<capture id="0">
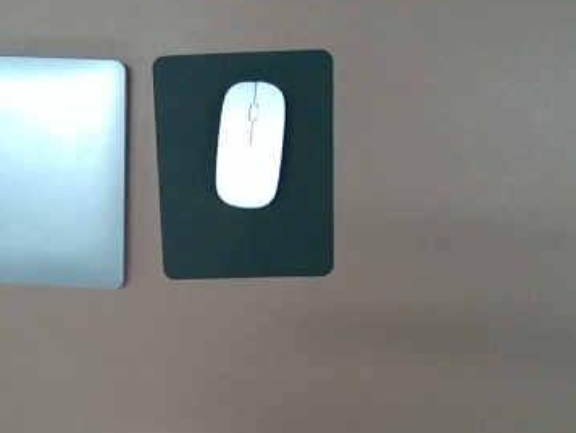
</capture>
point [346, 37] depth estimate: 23.0 inches.
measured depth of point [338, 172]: 23.6 inches.
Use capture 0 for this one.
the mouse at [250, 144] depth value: 22.6 inches.
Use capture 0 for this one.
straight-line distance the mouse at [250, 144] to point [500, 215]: 9.7 inches.
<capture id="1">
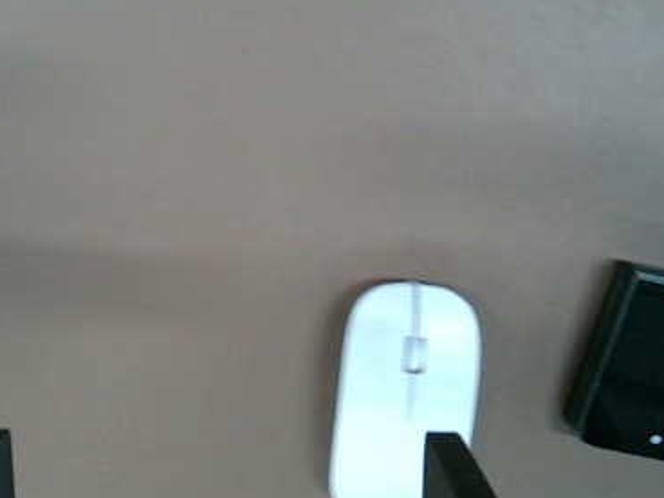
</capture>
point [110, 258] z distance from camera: 11.5 inches.
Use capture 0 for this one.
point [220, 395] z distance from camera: 24.4 inches.
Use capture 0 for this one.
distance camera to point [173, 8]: 22.6 inches.
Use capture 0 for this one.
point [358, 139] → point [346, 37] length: 3.6 inches.
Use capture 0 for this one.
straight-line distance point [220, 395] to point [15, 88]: 13.9 inches.
